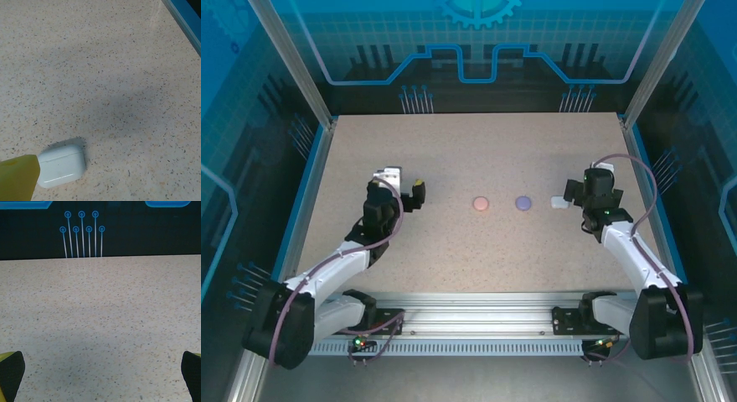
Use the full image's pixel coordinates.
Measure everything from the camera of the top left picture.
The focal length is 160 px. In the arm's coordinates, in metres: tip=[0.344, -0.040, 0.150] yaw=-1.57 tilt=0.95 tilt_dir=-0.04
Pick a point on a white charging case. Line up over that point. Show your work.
White charging case: pixel (62, 165)
Going straight down, the gripper lands at: (113, 178)
Gap right in the image ≈ -0.063 m
Gap up in the image ≈ 0.013 m
Image right, in the arm's axes = (cos(yaw), sin(yaw)) = (cos(-1.57), sin(-1.57)) = (0.001, -1.000)
Image up, in the arm's axes = (-sin(yaw), cos(yaw)) = (1.000, 0.001)
Move = gap right · image right + gap up · image up = -0.063 · (0.001, -1.000) + 0.013 · (1.000, 0.001) = (0.013, 0.063) m
Target = tip + move = (0.344, -0.040) + (0.013, 0.063) = (0.357, 0.023) m
Distance to move = √(0.013² + 0.063²) = 0.064 m
Lined up before the move (within 0.02 m)? 0.064 ≥ 0.02, so no
